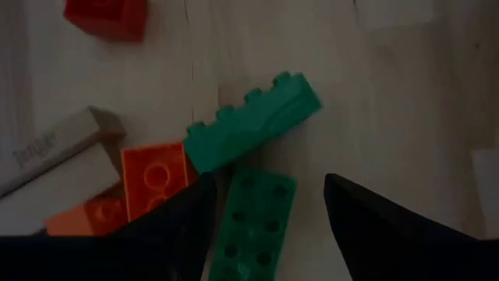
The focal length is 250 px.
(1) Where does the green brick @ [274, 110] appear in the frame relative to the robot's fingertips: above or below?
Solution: In the frame, the green brick @ [274, 110] is above the robot's fingertips.
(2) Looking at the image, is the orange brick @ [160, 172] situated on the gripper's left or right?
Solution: Left, that's it.
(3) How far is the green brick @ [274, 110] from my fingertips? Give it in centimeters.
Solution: The fingertips are 3.4 cm from the green brick @ [274, 110].
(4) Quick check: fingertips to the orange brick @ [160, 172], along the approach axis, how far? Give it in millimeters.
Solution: 16 mm along the approach axis.
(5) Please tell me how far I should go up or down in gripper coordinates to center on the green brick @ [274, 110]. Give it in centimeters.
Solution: In the gripper's own frame, the vertical correction needed to align with the green brick @ [274, 110] is 3.0 cm up.
